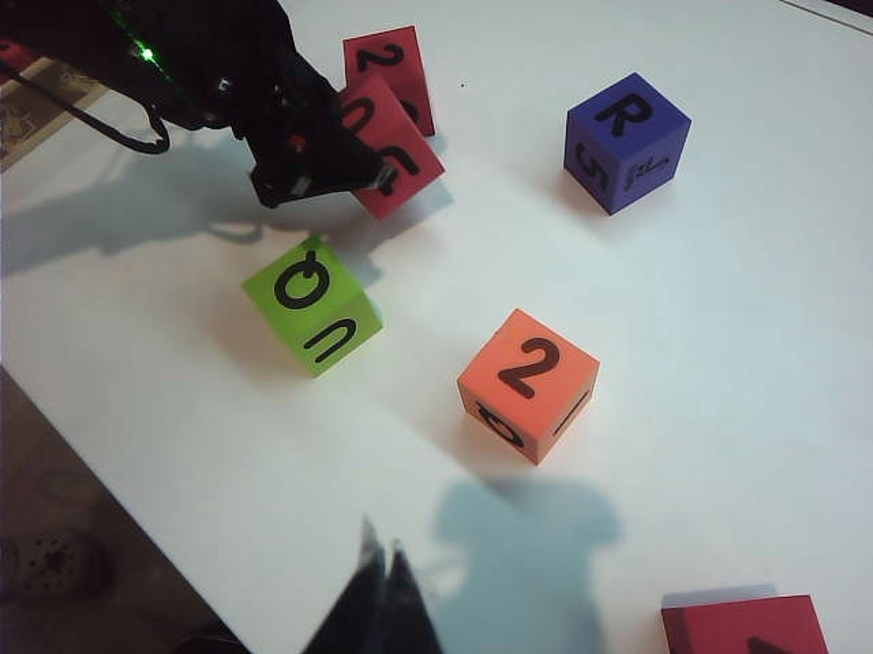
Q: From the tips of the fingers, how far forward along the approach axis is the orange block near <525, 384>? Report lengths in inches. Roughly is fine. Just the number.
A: 7
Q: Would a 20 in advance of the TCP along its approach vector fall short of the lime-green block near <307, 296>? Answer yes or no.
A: no
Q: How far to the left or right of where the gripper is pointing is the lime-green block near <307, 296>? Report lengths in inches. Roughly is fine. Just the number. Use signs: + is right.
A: -3
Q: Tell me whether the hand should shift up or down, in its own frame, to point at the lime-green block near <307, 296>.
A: down
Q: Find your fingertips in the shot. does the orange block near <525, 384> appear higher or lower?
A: higher
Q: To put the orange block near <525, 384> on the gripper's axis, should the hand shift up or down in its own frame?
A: down
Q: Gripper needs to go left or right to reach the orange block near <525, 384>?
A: right
